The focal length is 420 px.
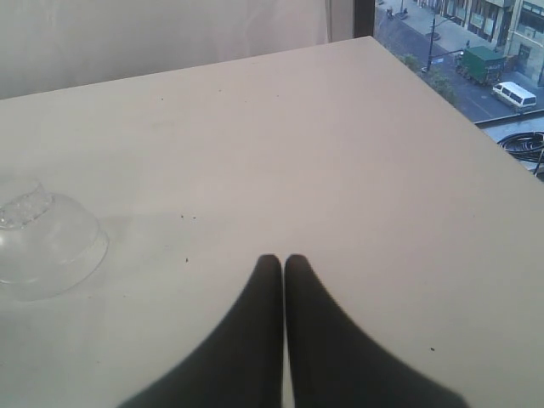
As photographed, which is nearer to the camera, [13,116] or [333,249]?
[333,249]

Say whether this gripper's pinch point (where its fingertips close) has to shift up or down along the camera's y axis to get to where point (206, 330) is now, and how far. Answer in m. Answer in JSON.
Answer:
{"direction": "down", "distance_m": 0.069}

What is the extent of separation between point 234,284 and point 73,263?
137 mm

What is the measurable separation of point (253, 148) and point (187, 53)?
1.124ft

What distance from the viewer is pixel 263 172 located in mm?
439

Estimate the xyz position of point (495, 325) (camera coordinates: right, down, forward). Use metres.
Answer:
(0.148, 0.092, 0.280)

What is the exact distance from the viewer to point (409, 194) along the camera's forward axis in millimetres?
389

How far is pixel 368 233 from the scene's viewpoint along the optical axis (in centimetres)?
35.6

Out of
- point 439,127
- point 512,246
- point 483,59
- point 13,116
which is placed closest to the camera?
point 512,246

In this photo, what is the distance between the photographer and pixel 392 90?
552mm

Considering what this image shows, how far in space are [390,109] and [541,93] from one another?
1555mm

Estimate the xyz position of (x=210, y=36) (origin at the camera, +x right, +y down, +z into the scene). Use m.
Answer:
(-0.104, -0.257, 0.726)

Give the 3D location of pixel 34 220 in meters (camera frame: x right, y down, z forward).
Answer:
(-0.189, 0.027, 0.337)

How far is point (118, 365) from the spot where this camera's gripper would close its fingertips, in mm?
214

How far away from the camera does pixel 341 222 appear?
369mm

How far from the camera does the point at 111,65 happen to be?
0.72 meters

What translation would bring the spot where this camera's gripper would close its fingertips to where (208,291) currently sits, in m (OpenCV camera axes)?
(-0.050, 0.048, 0.205)

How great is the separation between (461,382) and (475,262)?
100 mm

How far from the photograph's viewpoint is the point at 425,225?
35.6 cm

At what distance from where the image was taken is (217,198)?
1.355 feet

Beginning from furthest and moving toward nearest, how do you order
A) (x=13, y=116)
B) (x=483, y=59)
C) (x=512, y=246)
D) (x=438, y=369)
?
(x=483, y=59)
(x=13, y=116)
(x=512, y=246)
(x=438, y=369)

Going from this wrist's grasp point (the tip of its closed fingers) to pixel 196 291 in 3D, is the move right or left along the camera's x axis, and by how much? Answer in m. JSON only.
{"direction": "left", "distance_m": 0.059}

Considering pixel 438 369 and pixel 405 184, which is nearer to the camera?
pixel 438 369

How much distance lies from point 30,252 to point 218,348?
322mm

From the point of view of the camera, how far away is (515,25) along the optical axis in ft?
5.64

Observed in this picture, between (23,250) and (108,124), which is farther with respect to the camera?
(108,124)

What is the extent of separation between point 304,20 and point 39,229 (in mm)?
575
